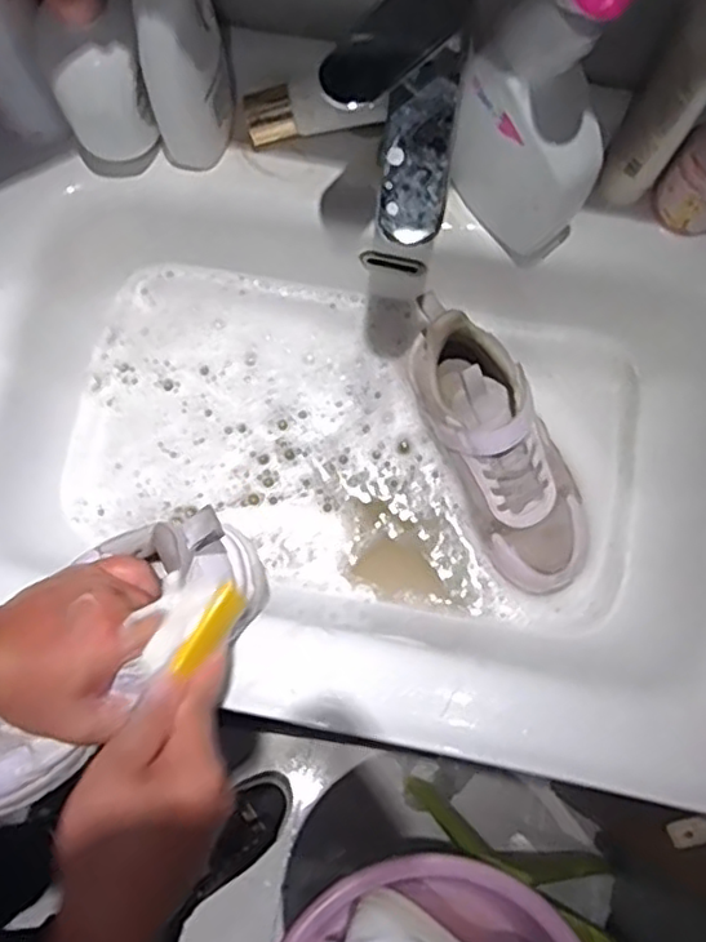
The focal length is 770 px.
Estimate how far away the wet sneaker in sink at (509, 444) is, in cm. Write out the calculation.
Opposite edges: (425, 293), (561, 589)
Actual span ≈ 25.7 cm
Span in the image = √((561 - 425)² + (589 - 293)²) = 326 px
Depth = focal length × actual span / span in the image = 770 × 25.7 / 326 = 60.7 cm
